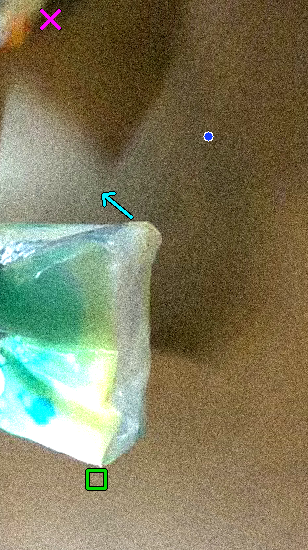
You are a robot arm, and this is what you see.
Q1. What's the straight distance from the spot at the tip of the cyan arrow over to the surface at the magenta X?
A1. 9.8 centimeters

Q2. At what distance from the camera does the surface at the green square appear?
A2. 12.7 centimeters

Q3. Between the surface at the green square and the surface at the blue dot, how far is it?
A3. 11.8 centimeters

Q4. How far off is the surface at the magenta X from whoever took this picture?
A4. 19.7 centimeters

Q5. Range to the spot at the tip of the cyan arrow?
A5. 15.8 centimeters

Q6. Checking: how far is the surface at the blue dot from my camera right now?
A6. 15.1 centimeters

